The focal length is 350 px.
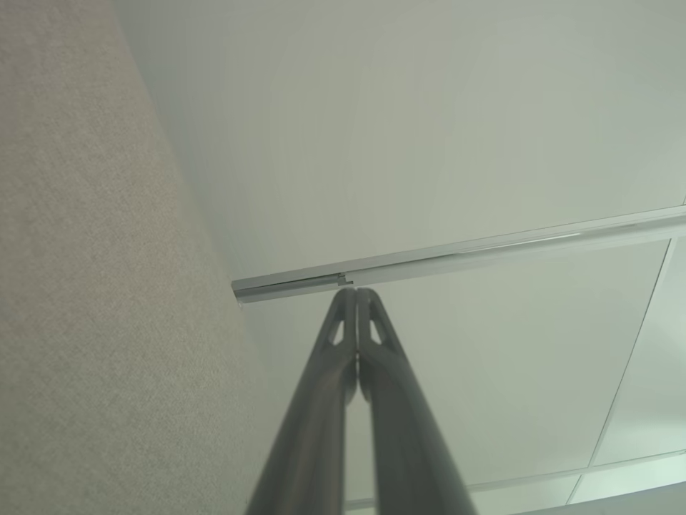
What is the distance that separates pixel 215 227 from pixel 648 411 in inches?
55.92

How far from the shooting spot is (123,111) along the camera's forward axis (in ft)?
0.92

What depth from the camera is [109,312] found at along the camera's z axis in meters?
0.21

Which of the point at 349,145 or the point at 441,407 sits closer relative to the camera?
the point at 349,145

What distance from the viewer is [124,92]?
0.29 meters

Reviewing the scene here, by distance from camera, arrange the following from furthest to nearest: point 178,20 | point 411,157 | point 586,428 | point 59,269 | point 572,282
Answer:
point 586,428
point 572,282
point 411,157
point 178,20
point 59,269

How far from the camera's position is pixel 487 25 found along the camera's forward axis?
0.54 meters

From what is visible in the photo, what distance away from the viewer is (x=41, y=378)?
16.3cm

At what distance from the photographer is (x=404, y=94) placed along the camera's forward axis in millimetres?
592

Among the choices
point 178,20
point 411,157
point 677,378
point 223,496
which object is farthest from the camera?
point 677,378

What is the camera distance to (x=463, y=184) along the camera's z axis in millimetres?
676

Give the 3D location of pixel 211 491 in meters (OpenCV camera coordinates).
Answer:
(-0.107, 0.189, 0.278)

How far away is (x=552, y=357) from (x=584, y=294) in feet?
0.69

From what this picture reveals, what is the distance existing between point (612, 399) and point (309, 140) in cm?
118.3

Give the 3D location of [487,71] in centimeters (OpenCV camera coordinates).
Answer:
(24.0, -30.9, 57.5)

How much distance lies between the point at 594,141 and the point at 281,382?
2.911ft

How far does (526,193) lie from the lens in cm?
68.8

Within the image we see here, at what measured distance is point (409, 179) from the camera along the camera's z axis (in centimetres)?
66.7

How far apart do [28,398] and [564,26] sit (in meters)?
0.76

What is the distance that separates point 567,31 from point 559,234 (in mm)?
382

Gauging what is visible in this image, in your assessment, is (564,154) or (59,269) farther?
(564,154)

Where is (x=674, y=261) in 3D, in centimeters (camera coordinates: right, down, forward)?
(78.3, 0.8, 76.5)

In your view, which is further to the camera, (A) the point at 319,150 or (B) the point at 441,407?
(B) the point at 441,407
